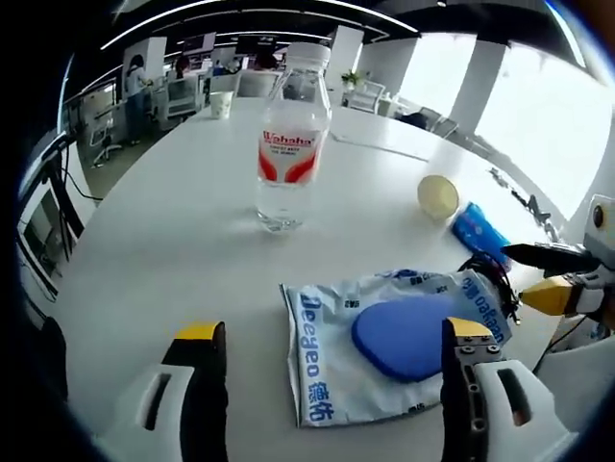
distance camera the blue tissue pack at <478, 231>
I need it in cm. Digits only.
27.6
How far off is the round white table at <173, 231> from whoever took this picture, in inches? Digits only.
6.9
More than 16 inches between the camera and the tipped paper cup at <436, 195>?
Nope
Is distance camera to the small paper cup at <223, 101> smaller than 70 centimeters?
Yep
